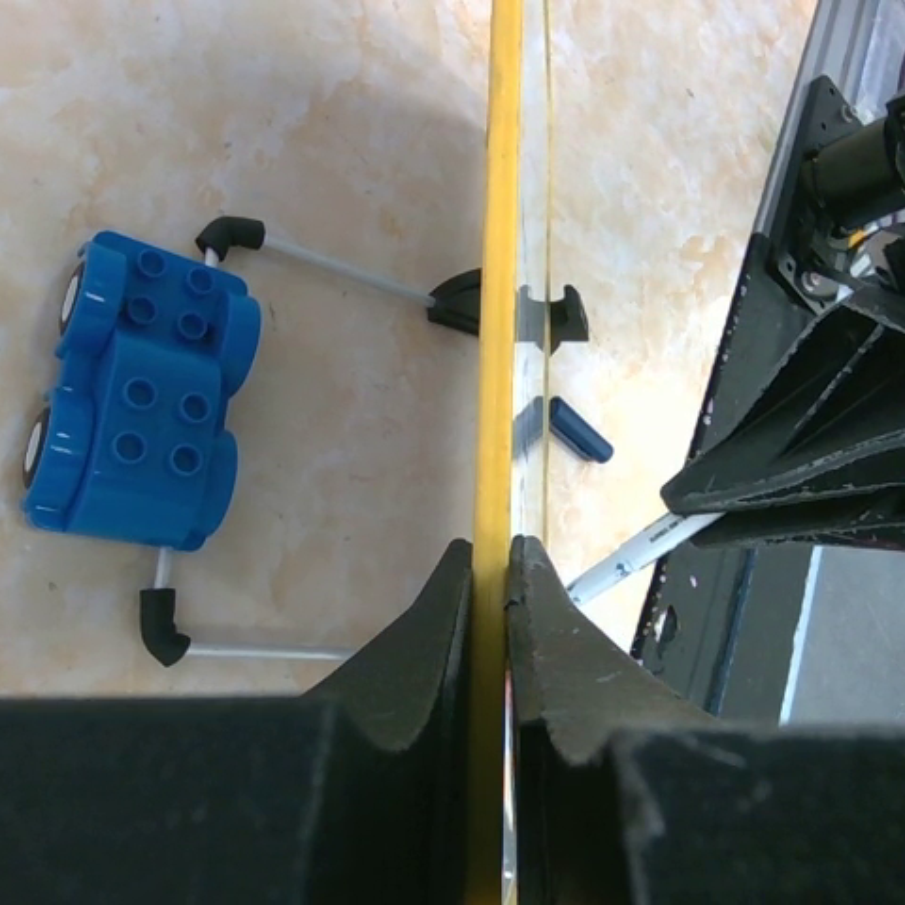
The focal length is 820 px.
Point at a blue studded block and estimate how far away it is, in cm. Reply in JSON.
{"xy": [131, 457], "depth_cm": 23.3}
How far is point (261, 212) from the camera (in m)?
0.309
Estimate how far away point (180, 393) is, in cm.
24.6
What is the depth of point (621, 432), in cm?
41.9
